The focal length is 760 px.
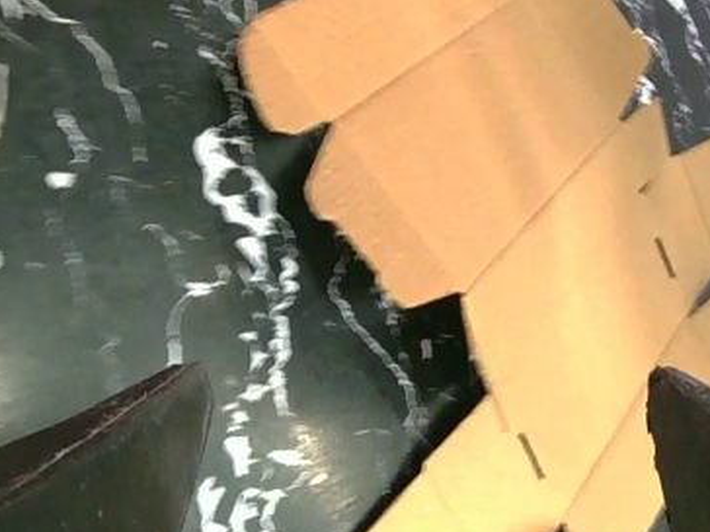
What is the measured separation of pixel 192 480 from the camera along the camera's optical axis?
14.6 cm

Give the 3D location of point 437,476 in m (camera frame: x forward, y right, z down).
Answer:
(0.322, 0.036, 0.090)

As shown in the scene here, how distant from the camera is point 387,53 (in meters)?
0.346

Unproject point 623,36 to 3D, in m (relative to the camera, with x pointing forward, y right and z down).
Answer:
(0.431, 0.156, -0.134)

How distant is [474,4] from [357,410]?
21.8 centimetres

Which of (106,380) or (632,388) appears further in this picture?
(632,388)

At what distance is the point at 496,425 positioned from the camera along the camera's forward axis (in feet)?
1.129

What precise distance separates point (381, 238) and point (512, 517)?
0.501 ft

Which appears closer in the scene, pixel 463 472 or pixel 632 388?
pixel 463 472

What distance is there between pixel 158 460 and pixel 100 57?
7.20 inches

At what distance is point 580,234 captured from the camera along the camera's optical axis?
0.408m

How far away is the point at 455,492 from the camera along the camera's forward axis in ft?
1.075

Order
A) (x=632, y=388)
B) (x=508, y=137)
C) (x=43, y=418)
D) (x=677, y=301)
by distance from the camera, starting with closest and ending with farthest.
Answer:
(x=43, y=418)
(x=508, y=137)
(x=632, y=388)
(x=677, y=301)

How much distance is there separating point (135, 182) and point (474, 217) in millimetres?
151

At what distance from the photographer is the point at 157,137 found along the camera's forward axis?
277mm

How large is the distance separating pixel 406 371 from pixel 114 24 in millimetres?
175

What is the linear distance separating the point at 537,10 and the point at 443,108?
10.7 cm

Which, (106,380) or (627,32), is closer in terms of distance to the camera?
(106,380)

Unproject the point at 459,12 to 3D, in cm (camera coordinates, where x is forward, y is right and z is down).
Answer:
(38.1, 5.3, -12.7)

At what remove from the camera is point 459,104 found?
0.366m

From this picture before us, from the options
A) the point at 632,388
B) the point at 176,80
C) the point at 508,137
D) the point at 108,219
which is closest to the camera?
the point at 108,219

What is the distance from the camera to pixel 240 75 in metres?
0.301

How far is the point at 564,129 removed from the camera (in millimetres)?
410
